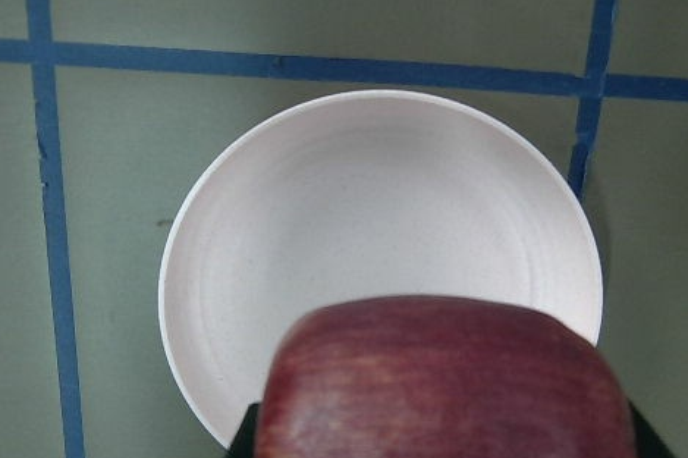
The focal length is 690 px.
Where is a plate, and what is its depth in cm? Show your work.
Position in the image: (364, 194)
Edges: (159, 304), (567, 188)
Size in the image = √((567 − 159)² + (304 − 188)²) = 424 px
Actual size ≈ 18.2 cm
Distance = focal length × actual size ÷ size in the image = 690 × 18.2 ÷ 424 = 29.6 cm
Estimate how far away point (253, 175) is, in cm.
29.6
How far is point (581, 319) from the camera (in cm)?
31.5
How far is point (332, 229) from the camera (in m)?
0.316
